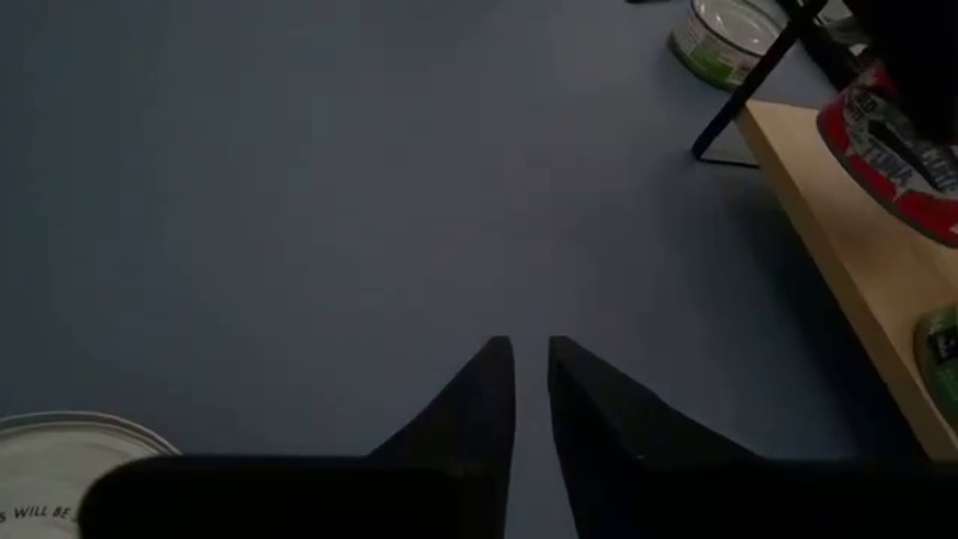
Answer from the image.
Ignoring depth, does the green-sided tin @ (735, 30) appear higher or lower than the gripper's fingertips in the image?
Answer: higher
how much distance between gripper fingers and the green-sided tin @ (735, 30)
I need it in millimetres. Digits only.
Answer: 363
